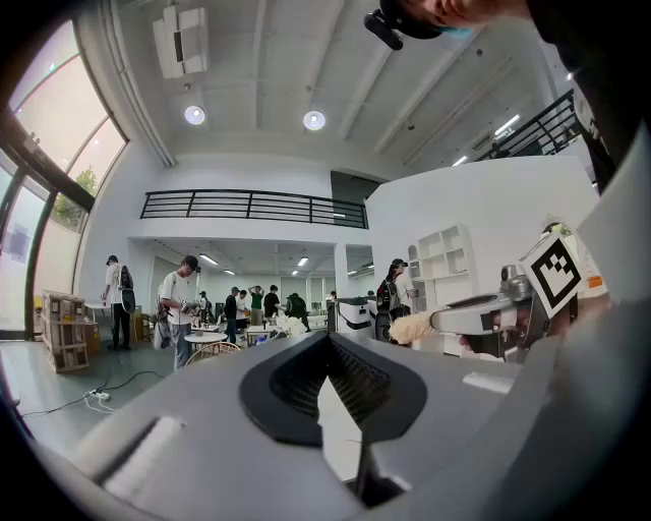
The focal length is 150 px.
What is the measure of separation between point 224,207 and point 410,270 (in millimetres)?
4122

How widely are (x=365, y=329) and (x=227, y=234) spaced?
3.236 meters

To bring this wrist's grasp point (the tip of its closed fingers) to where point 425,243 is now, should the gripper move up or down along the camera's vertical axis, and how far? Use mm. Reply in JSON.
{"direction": "up", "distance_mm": 282}

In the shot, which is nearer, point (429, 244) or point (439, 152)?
point (429, 244)

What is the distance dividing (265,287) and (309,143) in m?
5.698

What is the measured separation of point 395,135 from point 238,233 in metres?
5.865

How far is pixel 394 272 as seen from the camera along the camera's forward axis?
7.151 ft

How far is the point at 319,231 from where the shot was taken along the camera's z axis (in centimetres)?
355.4

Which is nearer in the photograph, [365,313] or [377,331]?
[377,331]

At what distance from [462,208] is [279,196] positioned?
375.2cm

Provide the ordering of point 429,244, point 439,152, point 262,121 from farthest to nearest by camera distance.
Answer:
point 439,152, point 262,121, point 429,244

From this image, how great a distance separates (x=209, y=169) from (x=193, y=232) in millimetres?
1931

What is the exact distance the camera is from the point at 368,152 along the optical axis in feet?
16.332

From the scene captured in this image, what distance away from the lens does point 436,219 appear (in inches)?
83.05

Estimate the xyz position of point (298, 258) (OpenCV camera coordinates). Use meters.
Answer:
(-0.880, 0.045, 5.210)

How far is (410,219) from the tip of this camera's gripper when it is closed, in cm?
311.2

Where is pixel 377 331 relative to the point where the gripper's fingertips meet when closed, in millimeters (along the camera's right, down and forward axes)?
(767, 1012, 1917)

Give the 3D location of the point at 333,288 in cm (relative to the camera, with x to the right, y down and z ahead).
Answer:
(40.8, 141.3, 692.0)

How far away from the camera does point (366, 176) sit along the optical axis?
15.666ft

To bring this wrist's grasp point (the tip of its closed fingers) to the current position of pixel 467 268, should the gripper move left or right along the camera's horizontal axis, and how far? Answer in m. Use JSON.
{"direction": "right", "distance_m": 1.753}

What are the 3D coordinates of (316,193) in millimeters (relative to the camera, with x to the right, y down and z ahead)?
(-202, -1761, 4041)

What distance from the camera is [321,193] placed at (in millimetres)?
4095

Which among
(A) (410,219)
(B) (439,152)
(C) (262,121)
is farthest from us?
(B) (439,152)

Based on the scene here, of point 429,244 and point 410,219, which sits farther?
point 410,219

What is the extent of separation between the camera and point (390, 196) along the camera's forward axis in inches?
126.09

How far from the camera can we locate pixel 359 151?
4.832 meters

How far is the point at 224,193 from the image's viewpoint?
10.497 feet
